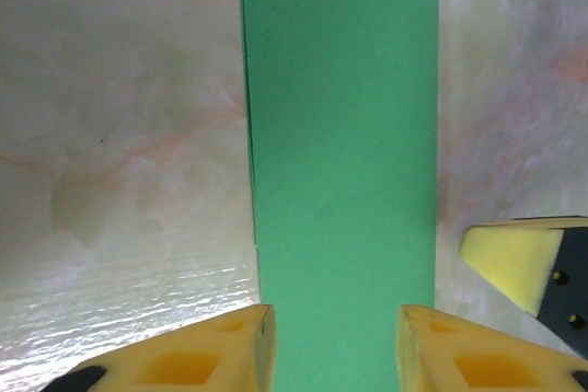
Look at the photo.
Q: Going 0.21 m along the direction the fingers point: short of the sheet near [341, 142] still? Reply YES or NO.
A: NO
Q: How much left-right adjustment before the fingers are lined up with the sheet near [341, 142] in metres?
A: right by 0.002 m
